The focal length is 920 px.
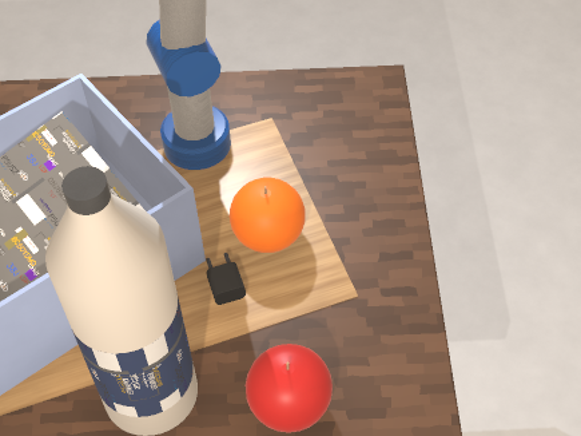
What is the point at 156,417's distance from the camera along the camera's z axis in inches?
32.26

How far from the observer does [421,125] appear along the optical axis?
1.921 meters

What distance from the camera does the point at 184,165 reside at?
1023 millimetres

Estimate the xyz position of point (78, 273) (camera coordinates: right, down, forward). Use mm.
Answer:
(-149, 39, 651)

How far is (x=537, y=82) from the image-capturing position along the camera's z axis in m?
1.988

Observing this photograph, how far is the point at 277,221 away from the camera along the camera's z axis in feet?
2.986

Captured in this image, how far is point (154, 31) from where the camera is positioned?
932 mm

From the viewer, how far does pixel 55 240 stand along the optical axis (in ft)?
2.174

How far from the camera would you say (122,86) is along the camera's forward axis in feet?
3.660

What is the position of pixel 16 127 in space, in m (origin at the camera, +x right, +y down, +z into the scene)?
(-0.279, -0.092, 0.942)
